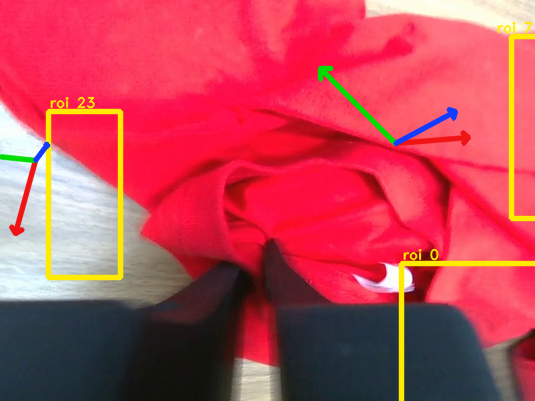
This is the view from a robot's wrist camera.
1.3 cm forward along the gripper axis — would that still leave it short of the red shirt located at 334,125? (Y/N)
Y

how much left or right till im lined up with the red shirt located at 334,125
Right 3.3 cm

